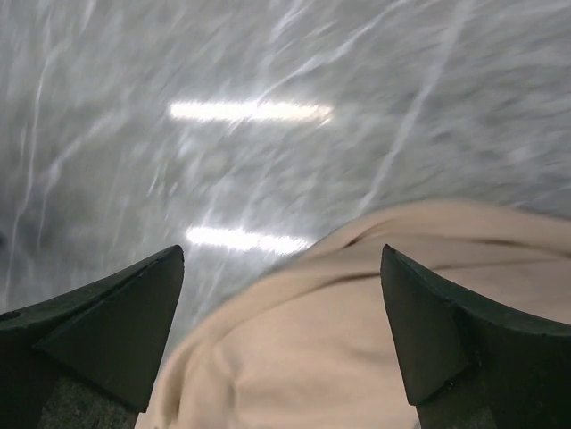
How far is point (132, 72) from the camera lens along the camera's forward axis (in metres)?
0.272

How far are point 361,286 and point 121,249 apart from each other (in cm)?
21.1

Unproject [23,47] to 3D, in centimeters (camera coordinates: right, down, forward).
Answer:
(-23.0, -14.1, 29.6)

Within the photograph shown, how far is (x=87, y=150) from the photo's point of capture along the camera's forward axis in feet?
0.972

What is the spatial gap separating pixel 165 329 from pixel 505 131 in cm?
21.6

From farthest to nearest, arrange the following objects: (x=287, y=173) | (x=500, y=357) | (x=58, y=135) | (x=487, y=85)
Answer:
(x=58, y=135) > (x=287, y=173) > (x=487, y=85) > (x=500, y=357)

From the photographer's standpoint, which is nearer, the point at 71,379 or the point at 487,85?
the point at 71,379

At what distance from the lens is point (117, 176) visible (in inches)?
11.52

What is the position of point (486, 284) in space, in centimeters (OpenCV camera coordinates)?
(12.2, 4.5, 21.9)

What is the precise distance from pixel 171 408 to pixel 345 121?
10.09 inches

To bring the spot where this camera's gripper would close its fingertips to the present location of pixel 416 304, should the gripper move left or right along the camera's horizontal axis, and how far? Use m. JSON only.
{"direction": "right", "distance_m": 0.042}

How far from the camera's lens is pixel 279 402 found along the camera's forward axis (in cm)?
24.7

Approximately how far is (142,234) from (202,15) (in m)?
0.178

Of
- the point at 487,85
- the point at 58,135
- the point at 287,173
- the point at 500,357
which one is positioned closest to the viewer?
the point at 500,357

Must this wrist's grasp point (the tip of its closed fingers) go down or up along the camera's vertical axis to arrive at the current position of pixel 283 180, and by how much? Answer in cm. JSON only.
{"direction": "up", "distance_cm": 4.1}

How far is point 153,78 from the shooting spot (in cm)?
26.8

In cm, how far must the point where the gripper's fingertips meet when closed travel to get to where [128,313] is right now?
6.6

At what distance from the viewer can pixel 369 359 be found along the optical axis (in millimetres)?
237

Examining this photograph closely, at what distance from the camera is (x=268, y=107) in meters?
0.248

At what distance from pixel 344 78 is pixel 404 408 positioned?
223mm

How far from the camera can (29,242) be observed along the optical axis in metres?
0.333

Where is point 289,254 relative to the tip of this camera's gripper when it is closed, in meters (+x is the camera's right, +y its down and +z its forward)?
(0.003, 0.013, 0.114)

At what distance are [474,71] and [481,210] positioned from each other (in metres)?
0.085

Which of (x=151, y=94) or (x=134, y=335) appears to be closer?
(x=134, y=335)

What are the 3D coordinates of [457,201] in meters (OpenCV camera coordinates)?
(0.105, -0.007, 0.222)

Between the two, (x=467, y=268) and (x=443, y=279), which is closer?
(x=443, y=279)

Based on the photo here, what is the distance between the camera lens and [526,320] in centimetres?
7.4
